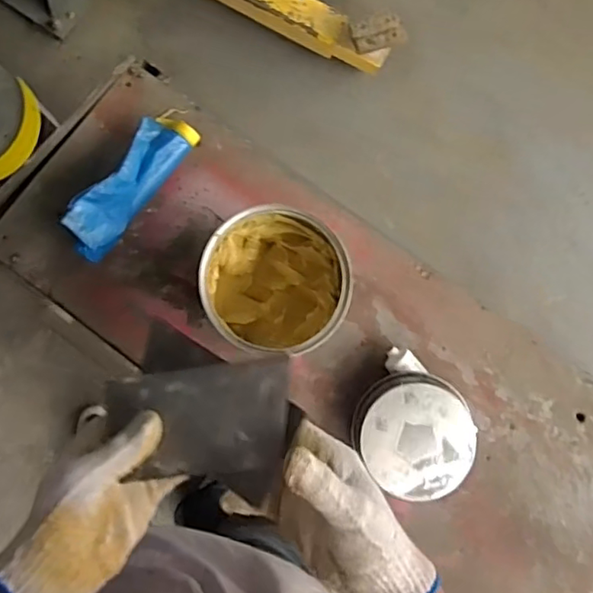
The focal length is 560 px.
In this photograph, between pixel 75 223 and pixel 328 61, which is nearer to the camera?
pixel 75 223

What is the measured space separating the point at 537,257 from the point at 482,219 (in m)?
0.163

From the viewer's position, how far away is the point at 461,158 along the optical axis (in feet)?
4.776

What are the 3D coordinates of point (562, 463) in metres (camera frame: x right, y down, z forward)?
(0.320, 0.194, 0.743)

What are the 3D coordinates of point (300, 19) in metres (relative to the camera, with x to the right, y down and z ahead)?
(0.011, -0.714, 1.337)

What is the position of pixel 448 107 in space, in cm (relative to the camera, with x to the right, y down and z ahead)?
(40.6, -50.9, 144.5)

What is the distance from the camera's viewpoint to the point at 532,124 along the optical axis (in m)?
1.474

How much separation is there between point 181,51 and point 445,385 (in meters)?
1.171

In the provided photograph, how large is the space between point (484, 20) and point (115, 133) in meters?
1.228

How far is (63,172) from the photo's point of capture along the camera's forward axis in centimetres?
69.9

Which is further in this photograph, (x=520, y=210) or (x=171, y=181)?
(x=520, y=210)

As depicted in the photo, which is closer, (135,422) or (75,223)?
(135,422)

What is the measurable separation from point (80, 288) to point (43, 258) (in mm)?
62

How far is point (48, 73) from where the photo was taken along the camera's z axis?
1417 mm

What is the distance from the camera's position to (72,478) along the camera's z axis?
1.258 feet

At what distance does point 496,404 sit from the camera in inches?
29.19

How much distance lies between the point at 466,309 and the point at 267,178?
31.0cm

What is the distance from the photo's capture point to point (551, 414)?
0.748 m

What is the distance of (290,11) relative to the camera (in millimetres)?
1339

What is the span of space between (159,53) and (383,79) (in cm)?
61.9

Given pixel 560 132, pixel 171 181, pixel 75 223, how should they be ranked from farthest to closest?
pixel 560 132
pixel 171 181
pixel 75 223

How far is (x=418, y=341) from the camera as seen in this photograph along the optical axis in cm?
74.4

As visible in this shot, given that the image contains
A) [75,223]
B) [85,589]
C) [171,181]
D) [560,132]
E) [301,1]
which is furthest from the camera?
[560,132]
